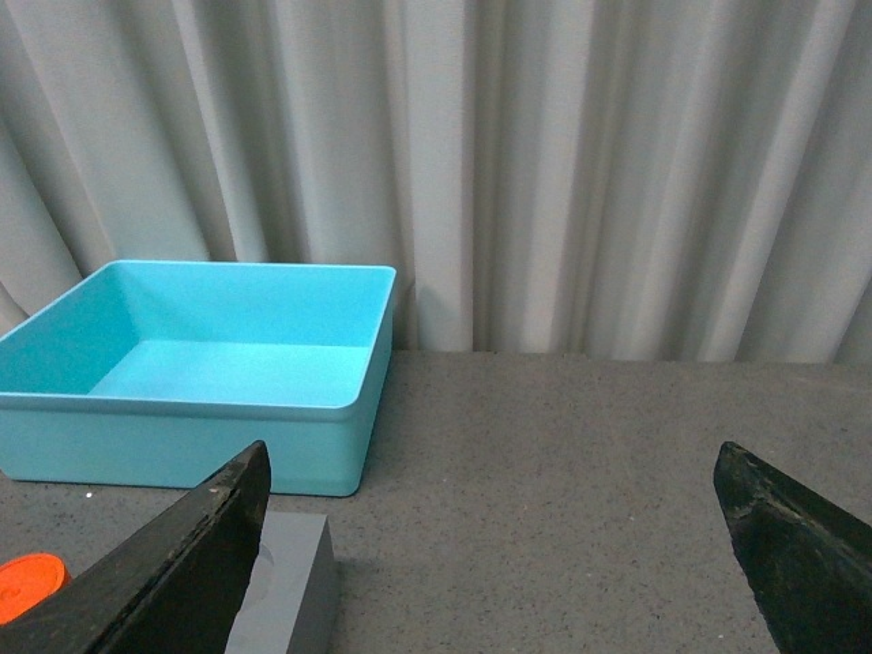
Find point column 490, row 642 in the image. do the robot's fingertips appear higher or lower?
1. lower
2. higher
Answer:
2. higher
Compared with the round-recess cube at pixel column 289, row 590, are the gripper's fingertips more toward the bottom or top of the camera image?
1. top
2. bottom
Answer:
1. top
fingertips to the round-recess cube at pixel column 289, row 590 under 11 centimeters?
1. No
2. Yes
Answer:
1. No
